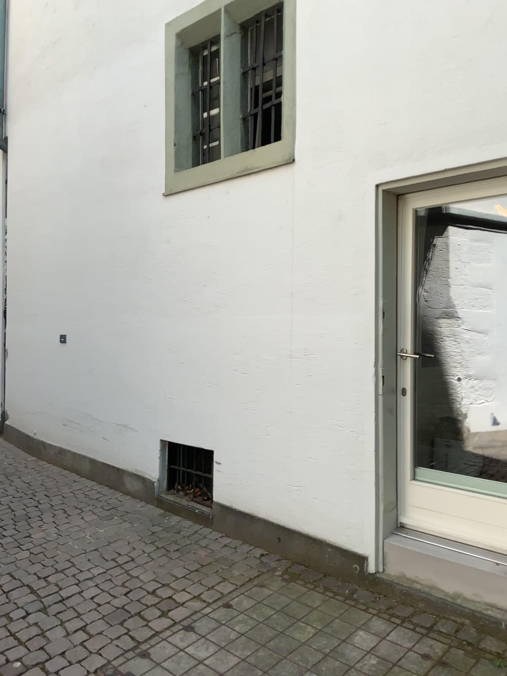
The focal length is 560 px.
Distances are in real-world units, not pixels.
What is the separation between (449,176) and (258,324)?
142 centimetres

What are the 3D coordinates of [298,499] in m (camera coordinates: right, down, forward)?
(0.26, 0.96, 3.33)

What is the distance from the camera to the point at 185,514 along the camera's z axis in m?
4.00

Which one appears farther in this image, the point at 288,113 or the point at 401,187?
the point at 288,113

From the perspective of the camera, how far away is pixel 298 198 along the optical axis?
334cm

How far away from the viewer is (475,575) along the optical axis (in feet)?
8.69

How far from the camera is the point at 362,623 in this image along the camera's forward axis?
2.63 metres

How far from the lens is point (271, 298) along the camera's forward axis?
347 centimetres

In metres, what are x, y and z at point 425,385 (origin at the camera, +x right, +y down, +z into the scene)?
(1.19, 0.35, 3.94)

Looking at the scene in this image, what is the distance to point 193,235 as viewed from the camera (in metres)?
4.01

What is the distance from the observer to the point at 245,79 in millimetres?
3838

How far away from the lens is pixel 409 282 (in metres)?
3.11

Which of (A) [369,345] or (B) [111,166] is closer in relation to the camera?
(A) [369,345]

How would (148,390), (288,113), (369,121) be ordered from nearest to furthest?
(369,121)
(288,113)
(148,390)

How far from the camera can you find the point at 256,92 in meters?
3.82

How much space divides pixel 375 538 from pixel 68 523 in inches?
85.2

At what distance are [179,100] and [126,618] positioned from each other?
11.6ft

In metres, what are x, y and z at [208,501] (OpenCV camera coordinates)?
(-0.33, 1.18, 3.99)

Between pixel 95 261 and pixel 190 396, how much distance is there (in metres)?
1.68

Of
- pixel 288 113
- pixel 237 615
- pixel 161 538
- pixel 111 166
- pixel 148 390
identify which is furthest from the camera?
pixel 111 166

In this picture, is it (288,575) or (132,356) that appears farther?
(132,356)

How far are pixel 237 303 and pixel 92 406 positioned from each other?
196 centimetres

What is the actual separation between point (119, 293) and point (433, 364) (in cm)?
253
